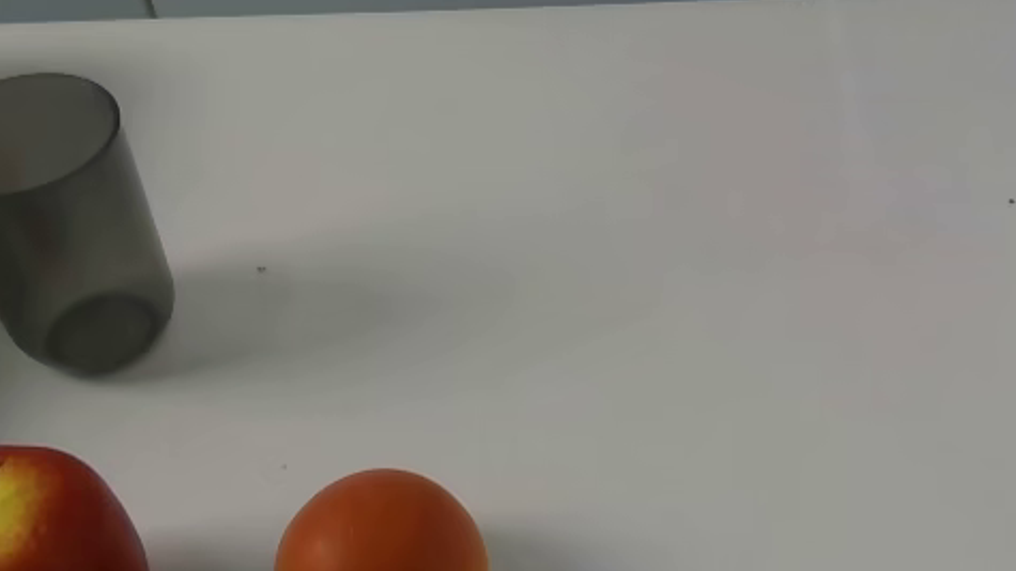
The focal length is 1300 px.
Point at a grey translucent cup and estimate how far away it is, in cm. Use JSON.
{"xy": [24, 163], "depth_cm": 49.2}
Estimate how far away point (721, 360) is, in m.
0.51
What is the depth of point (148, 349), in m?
0.52
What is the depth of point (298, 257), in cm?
55.2
